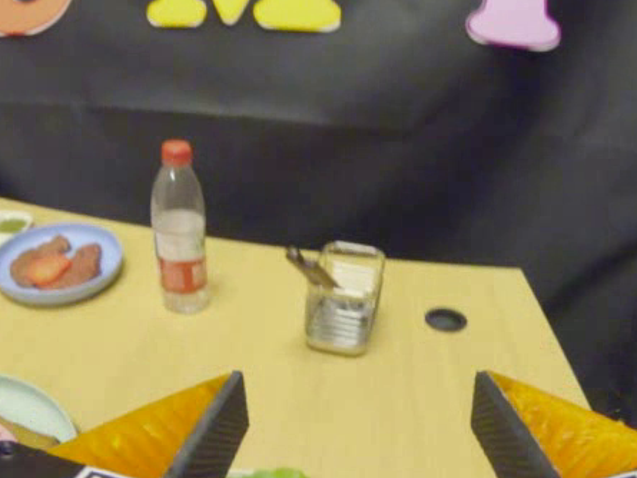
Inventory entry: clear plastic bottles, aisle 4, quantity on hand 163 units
what depth is the point at <125, 37> at
28.5 in
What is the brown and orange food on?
The food is on a light blue plate.
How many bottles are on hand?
163 units
Which is closer to where the photo was taken from, the point at <211, 16> or the point at <464, 445>?
the point at <464, 445>
Would you say the red cap near <178, 153> or the point at <510, 301> is farther from the camera?
the point at <510, 301>
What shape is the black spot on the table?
Round
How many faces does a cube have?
Six faces
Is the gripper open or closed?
It's open
What's the distance from my viewpoint to the point at <209, 142>?
31.5 in
